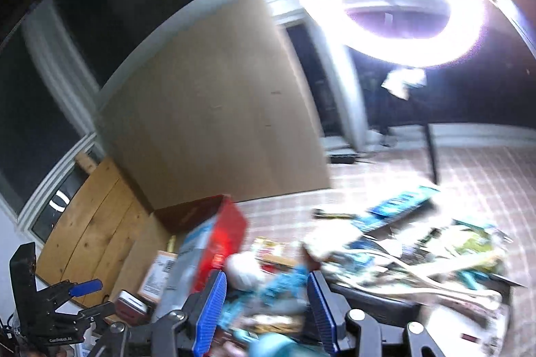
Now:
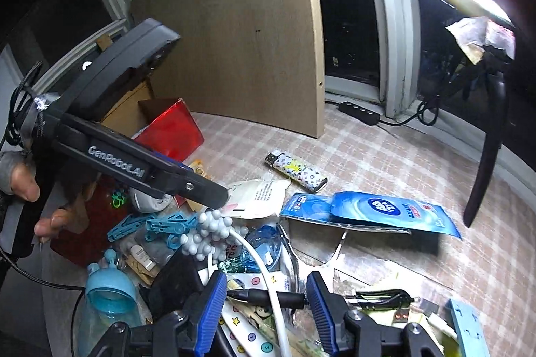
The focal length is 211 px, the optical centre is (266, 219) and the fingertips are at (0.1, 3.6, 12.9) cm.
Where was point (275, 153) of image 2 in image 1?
[317, 208]
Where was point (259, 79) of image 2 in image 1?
[277, 161]
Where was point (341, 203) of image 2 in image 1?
[380, 211]
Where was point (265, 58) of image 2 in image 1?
[279, 144]
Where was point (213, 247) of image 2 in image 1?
[338, 270]
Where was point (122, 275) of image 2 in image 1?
[276, 335]
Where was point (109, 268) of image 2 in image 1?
[259, 337]
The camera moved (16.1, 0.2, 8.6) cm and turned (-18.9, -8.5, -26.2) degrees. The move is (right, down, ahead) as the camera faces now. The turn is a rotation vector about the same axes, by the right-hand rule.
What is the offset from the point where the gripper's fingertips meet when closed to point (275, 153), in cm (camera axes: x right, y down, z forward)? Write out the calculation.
In image 1: (317, 208)
Lens distortion: small
Without the rotation = (317, 208) rotated by (18.9, 8.5, 26.2) degrees = (371, 169)
Disparity in x = 371 - 275 = 96 px
Pixels from centre = 371 - 266 = 105 px
Depth = (focal length · move right - pixels from centre · move ahead) / disparity = (211 · 16.1 - 105 · 8.6) / 96 = (3397.1 - 903) / 96 = 2494.1 / 96 = 26.0 cm
Right of the camera ≈ 1.1 cm
Down from the camera ≈ -8.5 cm
From the fingertips = (right, down, depth) - fingertips = (1.1, -8.5, 26.0) - (0.1, 3.6, 12.9) = (1.0, -12.1, 13.1) cm
Between the fingers? no
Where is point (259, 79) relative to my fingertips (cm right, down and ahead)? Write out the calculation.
In image 1: (277, 161)
Lens distortion: large, but it mostly cancels out here
Without the rotation = (277, 161) rotated by (18.9, 8.5, 26.2) degrees = (360, 96)
Disparity in x = 360 - 259 = 101 px
Pixels from centre = 360 - 266 = 94 px
Depth = (focal length · move right - pixels from centre · move ahead) / disparity = (211 · 16.1 - 94 · 8.6) / 101 = (3397.1 - 808.4) / 101 = 2588.7 / 101 = 25.6 cm
Right of the camera ≈ -1.1 cm
Down from the camera ≈ -20.3 cm
From the fingertips = (right, down, depth) - fingertips = (-1.1, -20.3, 25.6) - (0.1, 3.6, 12.9) = (-1.2, -23.9, 12.7) cm
Between the fingers? no
